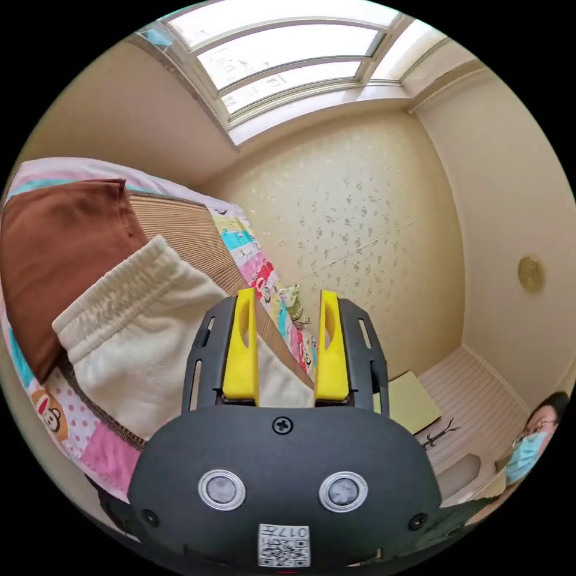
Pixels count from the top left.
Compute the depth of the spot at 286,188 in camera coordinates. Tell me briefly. The spot at 286,188 appears at a camera distance of 1.63 meters.
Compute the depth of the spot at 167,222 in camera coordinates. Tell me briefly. The spot at 167,222 appears at a camera distance of 0.53 meters.
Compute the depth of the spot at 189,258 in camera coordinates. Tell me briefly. The spot at 189,258 appears at a camera distance of 0.60 meters.
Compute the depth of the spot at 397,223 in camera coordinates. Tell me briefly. The spot at 397,223 appears at a camera distance of 1.71 meters.
